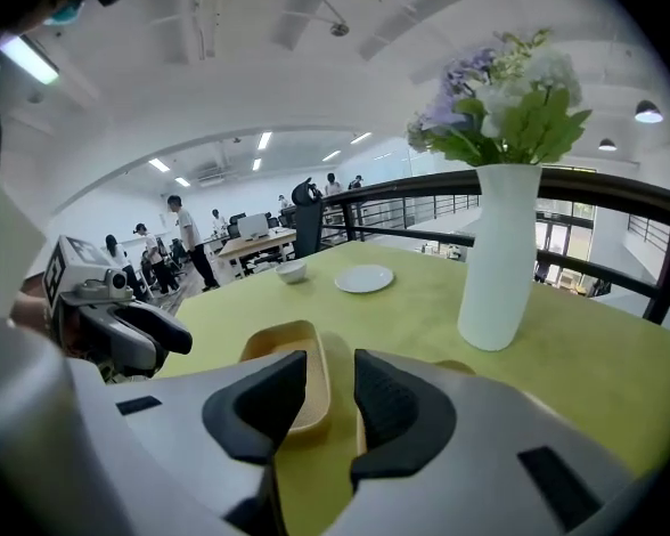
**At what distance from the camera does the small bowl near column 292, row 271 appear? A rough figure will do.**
48 cm.

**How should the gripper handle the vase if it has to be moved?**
Grip it gently and keep it upright.

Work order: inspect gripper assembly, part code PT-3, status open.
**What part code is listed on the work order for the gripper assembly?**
PT-3

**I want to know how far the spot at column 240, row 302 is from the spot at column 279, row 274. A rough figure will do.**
14 cm.

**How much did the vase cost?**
The photo can't show its price.

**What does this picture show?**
A wide-angle view from a gripper over a yellow-green table with a vase of flowers and some dishes, in a large white room where people are standing near desks.

